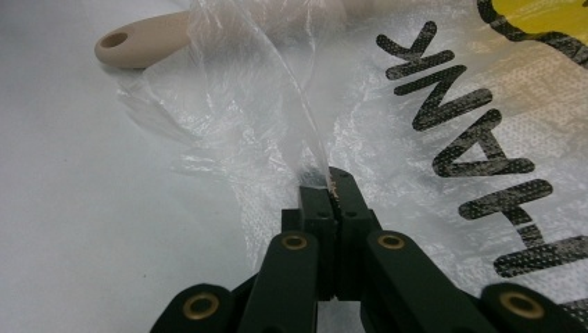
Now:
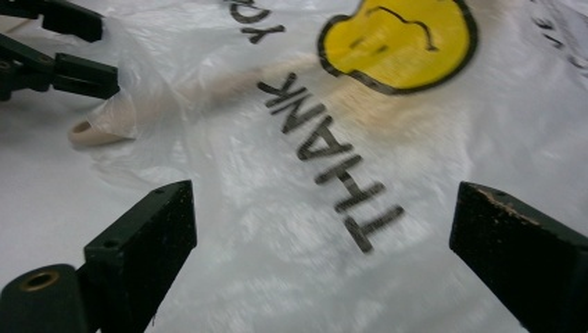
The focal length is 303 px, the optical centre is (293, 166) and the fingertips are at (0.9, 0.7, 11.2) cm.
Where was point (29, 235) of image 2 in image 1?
[33, 174]
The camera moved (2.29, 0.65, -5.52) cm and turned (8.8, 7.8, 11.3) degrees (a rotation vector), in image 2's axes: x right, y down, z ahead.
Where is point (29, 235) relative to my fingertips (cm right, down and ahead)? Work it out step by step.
Match in image 1: (33, 174)
Lens distortion: small
Without the rotation = (33, 174) rotated by (-8.8, -7.8, -11.3) degrees = (-46, 291)
Shift in x = -46 - 29 = -75 px
Pixels from centre = -46 - 293 = -339 px
Depth = (focal length * move right - pixels from centre * move ahead) / shift = (303 * 2.29 - (-339) * (-5.52)) / (-75) = (693.87 - 1871.28) / (-75) = -1177.41 / (-75) = 15.7 cm
Right of the camera = (x - centre x) * depth / focal length = (29 - 293) * 15.7 / 303 = -13.7 cm
Down from the camera = (y - centre y) * depth / focal length = (235 - 166) * 15.7 / 303 = 3.6 cm
From the fingertips = (right, down, depth) - fingertips = (-13.7, 3.6, 15.7) - (0.9, 0.7, 11.2) = (-14.6, 2.9, 4.5) cm
Would the fingertips close on that exact spot? no
